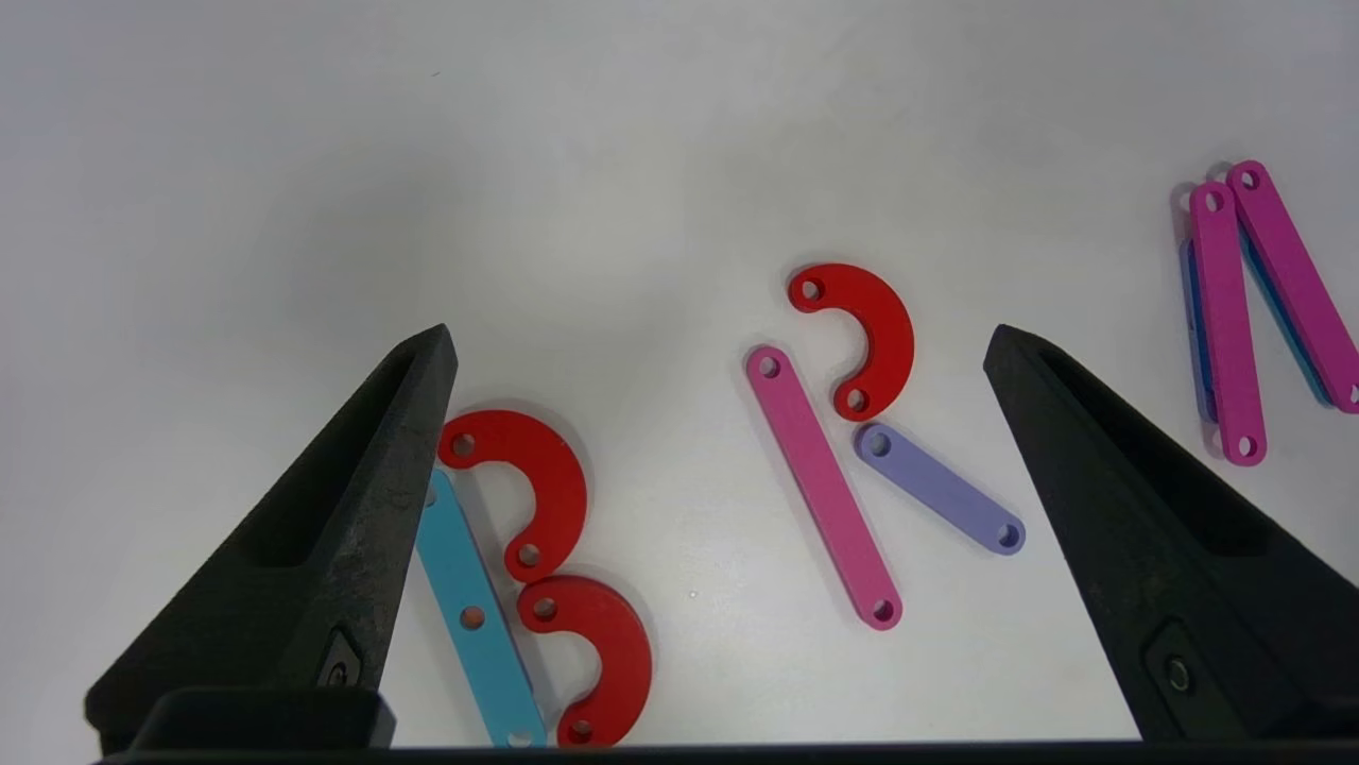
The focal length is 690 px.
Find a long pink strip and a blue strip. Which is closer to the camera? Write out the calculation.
Long pink strip: pixel (1290, 269), depth ~ 31.5 cm
Blue strip: pixel (450, 559), depth ~ 26.2 cm
Compare the depths: 26.2 < 31.5
Closer: blue strip
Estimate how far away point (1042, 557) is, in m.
0.304
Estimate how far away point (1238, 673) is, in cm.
6.9
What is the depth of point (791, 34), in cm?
29.9
